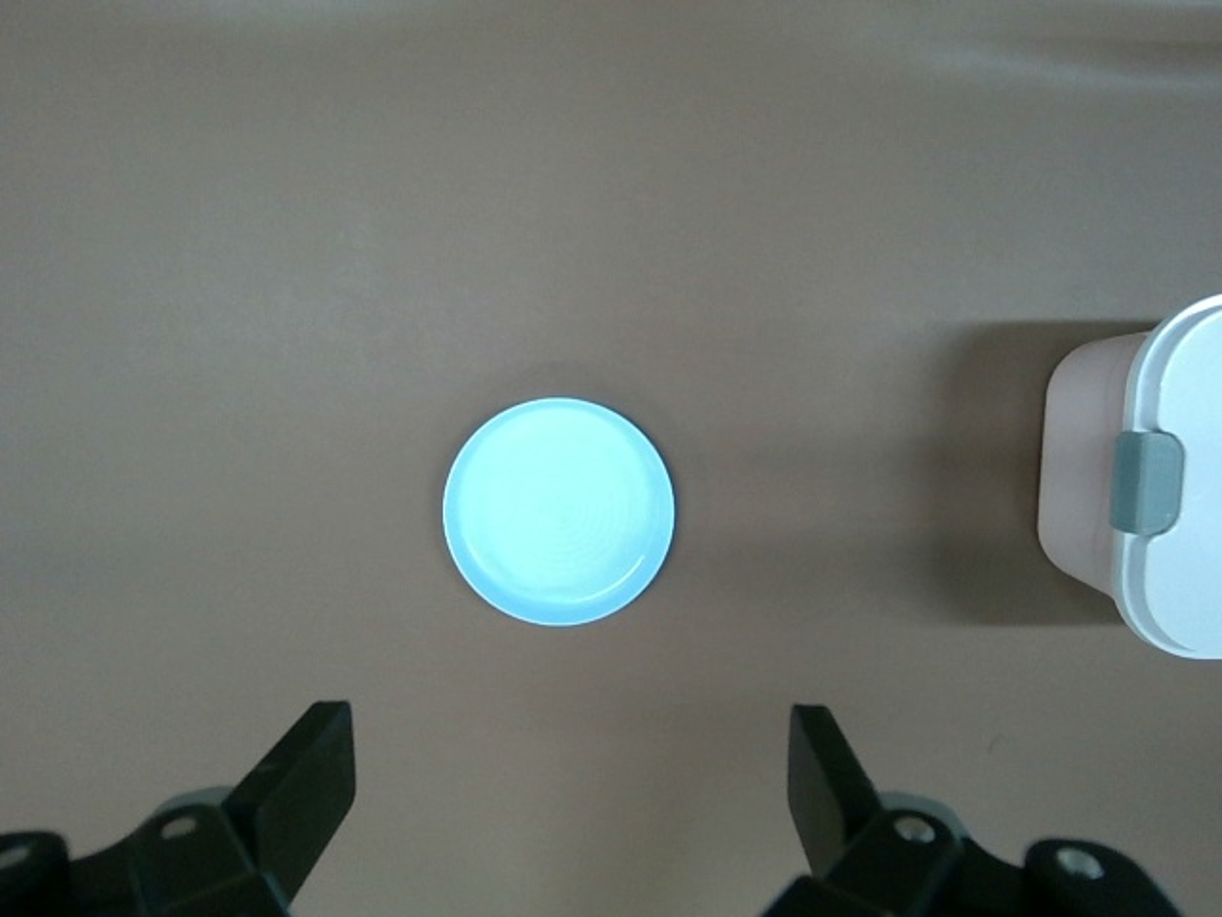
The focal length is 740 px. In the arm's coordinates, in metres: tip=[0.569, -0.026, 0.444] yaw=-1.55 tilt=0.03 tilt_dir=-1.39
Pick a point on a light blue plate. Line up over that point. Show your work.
Light blue plate: at (558, 511)
Where the gripper would land: (588, 497)
Error right in the image ≈ -0.025 m
Error up in the image ≈ -0.010 m
Image right, in the arm's axes = (cos(yaw), sin(yaw)) = (cos(-1.55), sin(-1.55)) = (0.021, -1.000)
Image up, in the arm's axes = (-sin(yaw), cos(yaw)) = (1.000, 0.021)
Move = error right × image right + error up × image up = -0.025 × (0.021, -1.000) + (-0.010) × (1.000, 0.021) = (-0.011, 0.025) m
Goal = tip + move = (0.569, -0.026) + (-0.011, 0.025) = (0.558, -0.001) m
Length of the move = √((-0.011)² + 0.025²) = 0.027 m
Lined up before moving (within 0.02 m)? 0.027 ≥ 0.02, so no
